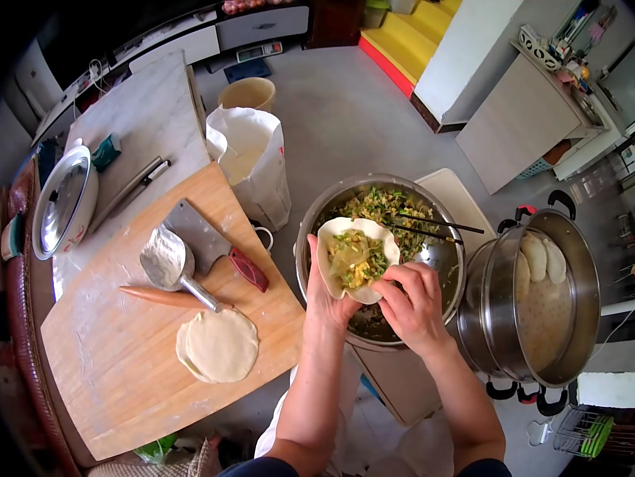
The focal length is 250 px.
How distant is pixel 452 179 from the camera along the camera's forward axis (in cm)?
59.8

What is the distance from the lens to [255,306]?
0.45 m

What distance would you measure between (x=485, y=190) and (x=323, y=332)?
1.29 meters

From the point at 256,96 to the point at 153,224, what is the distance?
0.73m

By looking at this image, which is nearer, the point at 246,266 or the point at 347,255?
the point at 347,255

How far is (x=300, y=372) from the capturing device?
0.31 meters

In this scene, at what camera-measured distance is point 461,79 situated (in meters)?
0.84

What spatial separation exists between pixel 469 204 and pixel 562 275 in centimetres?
32.1

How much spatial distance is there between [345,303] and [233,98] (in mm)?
1018

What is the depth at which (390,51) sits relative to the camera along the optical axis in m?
1.30

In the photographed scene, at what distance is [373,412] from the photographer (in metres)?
0.79

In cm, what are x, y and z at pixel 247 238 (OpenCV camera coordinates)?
(-14.6, -0.1, 49.6)

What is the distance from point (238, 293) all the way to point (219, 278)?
0.171 feet

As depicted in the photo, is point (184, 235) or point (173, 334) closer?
point (173, 334)

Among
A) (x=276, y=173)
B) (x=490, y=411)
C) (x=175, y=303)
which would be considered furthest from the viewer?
(x=276, y=173)

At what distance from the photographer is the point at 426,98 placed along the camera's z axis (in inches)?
44.04

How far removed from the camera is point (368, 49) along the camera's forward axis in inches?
55.23

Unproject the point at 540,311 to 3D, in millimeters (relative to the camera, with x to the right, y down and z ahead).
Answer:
(450, 144, 324)

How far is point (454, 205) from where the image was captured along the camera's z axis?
21.81 inches

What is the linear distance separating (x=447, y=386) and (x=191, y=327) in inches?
18.42

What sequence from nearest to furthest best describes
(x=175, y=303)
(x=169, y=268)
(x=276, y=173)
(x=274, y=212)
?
(x=175, y=303) < (x=169, y=268) < (x=276, y=173) < (x=274, y=212)

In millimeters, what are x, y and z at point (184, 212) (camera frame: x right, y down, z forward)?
(-307, -61, 503)

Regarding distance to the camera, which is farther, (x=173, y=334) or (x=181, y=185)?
(x=181, y=185)
